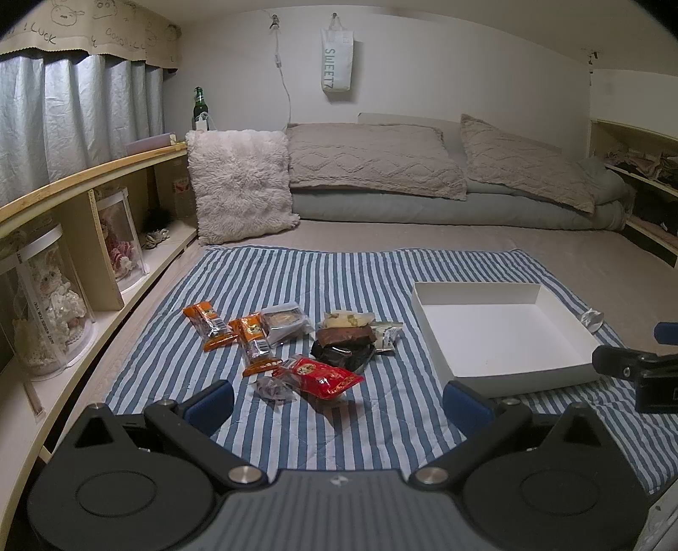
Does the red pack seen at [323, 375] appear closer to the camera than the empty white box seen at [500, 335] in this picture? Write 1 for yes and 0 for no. 1
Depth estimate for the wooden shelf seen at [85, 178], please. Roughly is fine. 37 centimetres
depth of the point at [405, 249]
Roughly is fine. 92 centimetres
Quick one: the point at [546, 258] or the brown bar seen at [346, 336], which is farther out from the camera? the point at [546, 258]
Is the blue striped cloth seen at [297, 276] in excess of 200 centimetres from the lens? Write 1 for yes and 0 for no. 0
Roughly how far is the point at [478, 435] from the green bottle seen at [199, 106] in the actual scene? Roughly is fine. 154 centimetres
